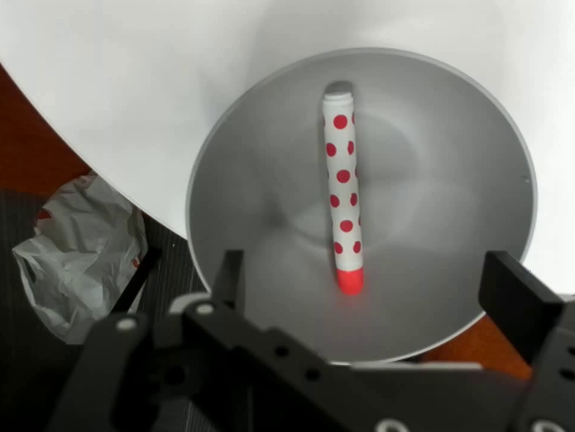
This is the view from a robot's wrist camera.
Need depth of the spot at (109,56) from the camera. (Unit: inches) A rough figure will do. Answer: It's 10 inches away.
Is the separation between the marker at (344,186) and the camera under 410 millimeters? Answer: yes
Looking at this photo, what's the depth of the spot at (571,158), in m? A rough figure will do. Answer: Its depth is about 0.27 meters.
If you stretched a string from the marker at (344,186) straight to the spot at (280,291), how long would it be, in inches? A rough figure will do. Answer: About 3 inches, straight-line.
